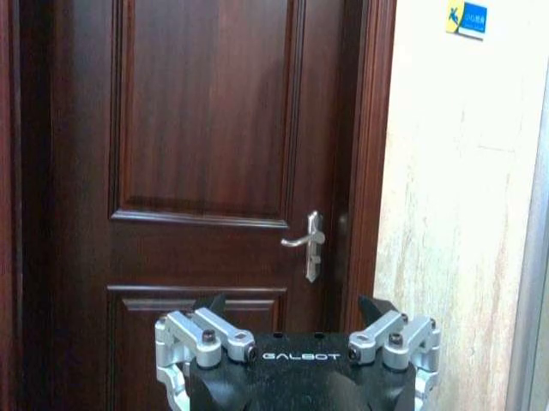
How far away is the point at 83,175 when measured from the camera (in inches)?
27.29

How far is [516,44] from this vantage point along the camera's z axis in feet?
2.660

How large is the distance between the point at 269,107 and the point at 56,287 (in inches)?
25.42

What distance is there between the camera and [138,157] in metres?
0.718

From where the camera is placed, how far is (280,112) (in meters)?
0.785

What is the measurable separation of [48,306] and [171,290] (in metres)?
0.286

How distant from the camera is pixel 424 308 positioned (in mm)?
781

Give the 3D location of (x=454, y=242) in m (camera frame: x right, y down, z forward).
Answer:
(0.505, 0.077, 0.805)

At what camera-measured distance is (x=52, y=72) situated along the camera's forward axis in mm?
658

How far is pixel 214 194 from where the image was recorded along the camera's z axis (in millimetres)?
763

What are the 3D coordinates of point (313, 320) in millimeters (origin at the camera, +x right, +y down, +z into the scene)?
(104, 255, 841)

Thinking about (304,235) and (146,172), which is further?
(304,235)

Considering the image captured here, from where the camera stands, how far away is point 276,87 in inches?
30.66

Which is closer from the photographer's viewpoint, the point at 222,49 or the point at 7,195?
the point at 7,195

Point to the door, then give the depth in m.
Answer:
(206, 170), 0.755 m

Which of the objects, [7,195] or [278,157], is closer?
[7,195]

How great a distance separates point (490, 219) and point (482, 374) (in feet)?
1.174

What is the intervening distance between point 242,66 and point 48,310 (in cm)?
67.1
